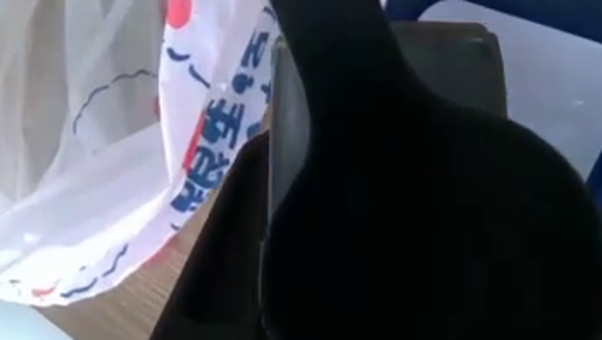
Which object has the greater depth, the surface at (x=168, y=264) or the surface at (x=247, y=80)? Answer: The surface at (x=168, y=264) is the more distant one.
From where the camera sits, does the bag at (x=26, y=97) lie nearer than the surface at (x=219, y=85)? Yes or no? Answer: No.
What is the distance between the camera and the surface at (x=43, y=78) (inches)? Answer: The depth is 12.0 inches.
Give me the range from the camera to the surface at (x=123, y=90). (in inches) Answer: Maybe 11.3 inches.
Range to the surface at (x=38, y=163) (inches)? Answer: I'd estimate 12.3 inches.
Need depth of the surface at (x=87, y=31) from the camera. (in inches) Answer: Approximately 11.5 inches.
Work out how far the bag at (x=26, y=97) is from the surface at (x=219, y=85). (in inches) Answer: Somewhere around 7.1 inches.
